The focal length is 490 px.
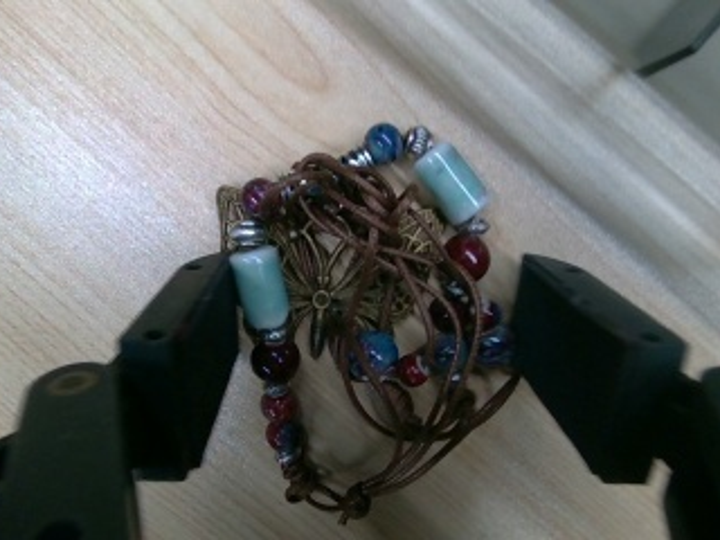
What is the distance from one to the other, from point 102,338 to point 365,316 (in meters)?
0.060

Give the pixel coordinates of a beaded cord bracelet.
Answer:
(365, 313)

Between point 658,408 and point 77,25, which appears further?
point 77,25

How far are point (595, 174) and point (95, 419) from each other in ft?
0.332

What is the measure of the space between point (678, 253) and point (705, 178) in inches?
0.63

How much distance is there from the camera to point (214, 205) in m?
0.105

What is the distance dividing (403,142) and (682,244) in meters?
0.063

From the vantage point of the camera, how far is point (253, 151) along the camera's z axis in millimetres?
104

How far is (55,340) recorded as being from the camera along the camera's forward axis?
0.108m

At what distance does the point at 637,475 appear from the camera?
70 millimetres

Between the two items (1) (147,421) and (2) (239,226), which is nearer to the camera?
(1) (147,421)

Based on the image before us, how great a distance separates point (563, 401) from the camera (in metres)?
0.079

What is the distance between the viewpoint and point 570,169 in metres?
0.104

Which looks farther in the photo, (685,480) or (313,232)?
(313,232)

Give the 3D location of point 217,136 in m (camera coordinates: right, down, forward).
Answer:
(-0.031, -0.029, 0.104)

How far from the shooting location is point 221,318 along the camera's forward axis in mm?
78

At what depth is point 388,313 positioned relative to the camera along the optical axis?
0.335ft

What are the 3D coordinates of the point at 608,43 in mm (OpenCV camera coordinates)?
(50, -46, 101)
